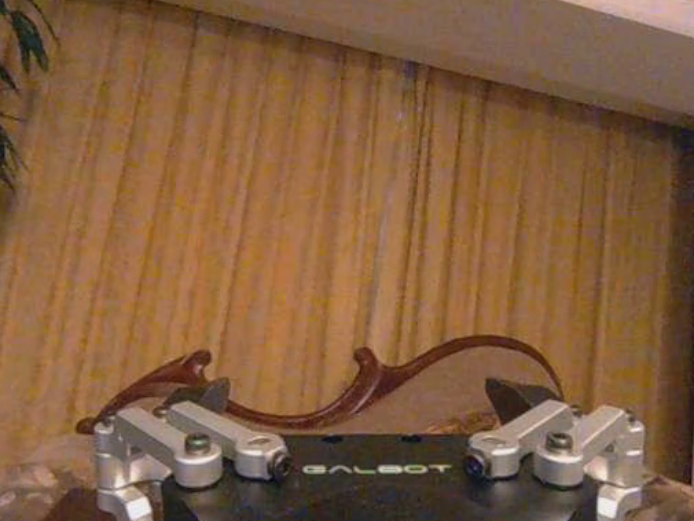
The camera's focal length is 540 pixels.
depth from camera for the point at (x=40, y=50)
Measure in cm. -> Roughly 177.9 cm from the viewpoint.
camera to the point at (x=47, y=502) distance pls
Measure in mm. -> I'd estimate 1106 mm.
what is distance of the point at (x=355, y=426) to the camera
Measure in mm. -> Roughly 1846 mm.
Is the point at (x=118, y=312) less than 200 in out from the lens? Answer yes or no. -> Yes.
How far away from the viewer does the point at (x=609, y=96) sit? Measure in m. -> I'd say 2.650 m.
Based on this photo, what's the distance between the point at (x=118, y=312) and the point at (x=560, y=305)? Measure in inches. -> About 81.5 in apart.
